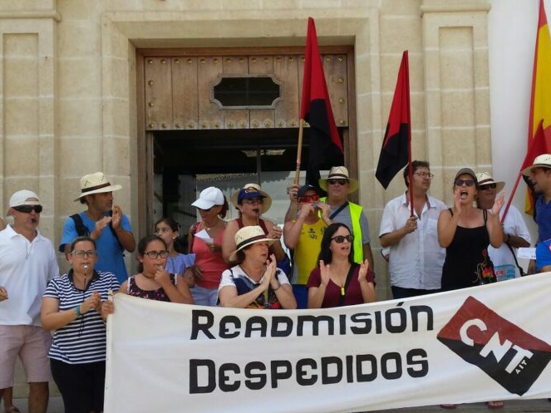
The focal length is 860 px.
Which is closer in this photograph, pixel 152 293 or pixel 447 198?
pixel 152 293

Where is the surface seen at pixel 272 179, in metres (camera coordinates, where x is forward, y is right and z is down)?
(10.10, -0.04, -0.31)

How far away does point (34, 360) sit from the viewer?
6.32 metres

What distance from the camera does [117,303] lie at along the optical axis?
566 cm

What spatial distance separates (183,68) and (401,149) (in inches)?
107

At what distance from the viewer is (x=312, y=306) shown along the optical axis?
5.98 meters

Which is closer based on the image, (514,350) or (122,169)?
(514,350)

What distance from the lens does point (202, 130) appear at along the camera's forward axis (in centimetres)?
879

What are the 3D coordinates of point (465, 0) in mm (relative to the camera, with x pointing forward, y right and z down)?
(8155, 1791, -1940)

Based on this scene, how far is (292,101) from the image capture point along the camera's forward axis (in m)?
8.66

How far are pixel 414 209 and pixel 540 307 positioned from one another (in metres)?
1.56

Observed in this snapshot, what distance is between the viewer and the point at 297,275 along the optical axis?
6977mm

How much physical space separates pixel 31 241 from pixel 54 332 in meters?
0.95

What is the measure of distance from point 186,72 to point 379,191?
232 cm

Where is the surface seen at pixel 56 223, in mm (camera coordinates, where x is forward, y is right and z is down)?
(7961, -2044, 155)

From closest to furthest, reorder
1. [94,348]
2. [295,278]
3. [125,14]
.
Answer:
[94,348] < [295,278] < [125,14]

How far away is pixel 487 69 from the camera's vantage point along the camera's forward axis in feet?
26.6

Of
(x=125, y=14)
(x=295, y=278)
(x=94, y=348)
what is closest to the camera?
(x=94, y=348)

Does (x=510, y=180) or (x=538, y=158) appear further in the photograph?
(x=510, y=180)

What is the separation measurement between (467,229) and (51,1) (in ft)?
14.5

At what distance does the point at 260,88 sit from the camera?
344 inches

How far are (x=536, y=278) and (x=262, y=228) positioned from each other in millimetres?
1961

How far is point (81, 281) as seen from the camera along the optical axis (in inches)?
230
